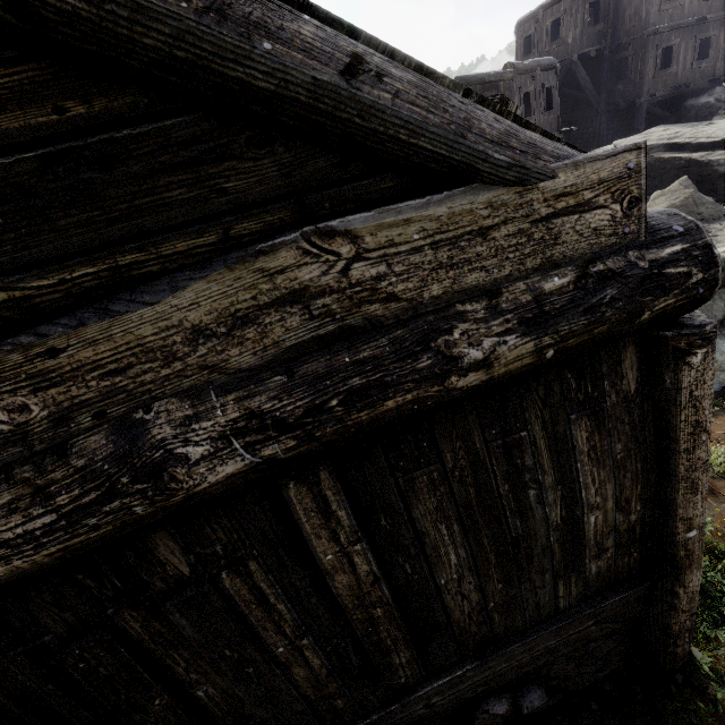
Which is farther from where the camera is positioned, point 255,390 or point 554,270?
point 554,270

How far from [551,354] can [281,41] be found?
1471mm

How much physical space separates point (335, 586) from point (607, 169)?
2.21 meters

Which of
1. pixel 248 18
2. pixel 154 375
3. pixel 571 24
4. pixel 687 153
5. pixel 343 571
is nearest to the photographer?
pixel 248 18

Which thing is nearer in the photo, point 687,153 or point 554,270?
point 554,270

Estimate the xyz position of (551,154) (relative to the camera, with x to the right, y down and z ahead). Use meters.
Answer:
(0.75, -0.83, 1.44)

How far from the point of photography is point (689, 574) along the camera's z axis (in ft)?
8.36

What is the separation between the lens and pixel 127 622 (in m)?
1.65

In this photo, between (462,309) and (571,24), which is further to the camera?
(571,24)

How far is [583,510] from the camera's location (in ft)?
6.92

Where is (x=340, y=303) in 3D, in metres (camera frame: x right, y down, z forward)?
(-0.08, -0.22, 1.35)

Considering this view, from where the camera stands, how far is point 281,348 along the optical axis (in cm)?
134

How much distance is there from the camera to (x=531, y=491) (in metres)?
1.94

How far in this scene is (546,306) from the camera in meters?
1.50

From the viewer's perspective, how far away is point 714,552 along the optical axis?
4.08 metres

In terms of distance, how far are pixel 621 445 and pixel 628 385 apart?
0.37m

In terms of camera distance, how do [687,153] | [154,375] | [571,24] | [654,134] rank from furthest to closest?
[571,24]
[654,134]
[687,153]
[154,375]

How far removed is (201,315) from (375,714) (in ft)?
9.09

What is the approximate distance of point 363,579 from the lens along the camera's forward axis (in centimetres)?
176

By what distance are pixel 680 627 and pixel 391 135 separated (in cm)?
403

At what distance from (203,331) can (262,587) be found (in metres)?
1.28

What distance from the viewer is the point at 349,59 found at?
43.0 inches

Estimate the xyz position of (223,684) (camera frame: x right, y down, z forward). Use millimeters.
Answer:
(-743, 1725, 1940)
